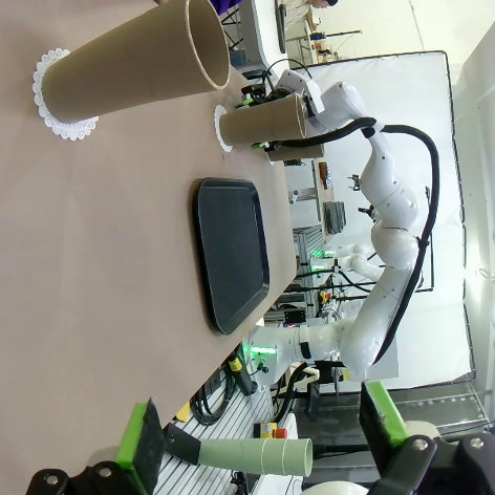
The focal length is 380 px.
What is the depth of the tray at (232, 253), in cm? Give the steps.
Physical span ≈ 28.0 cm
Opposite edges: (221, 179), (241, 323)
Apparent span = √((241 - 221)² + (323 - 179)²) = 145 px
Distance from the camera = focal length × physical span / apparent span = 380 × 28.0 / 145 = 73.4 cm
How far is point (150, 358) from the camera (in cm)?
43.5
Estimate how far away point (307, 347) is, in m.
1.090
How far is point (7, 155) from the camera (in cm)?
24.4
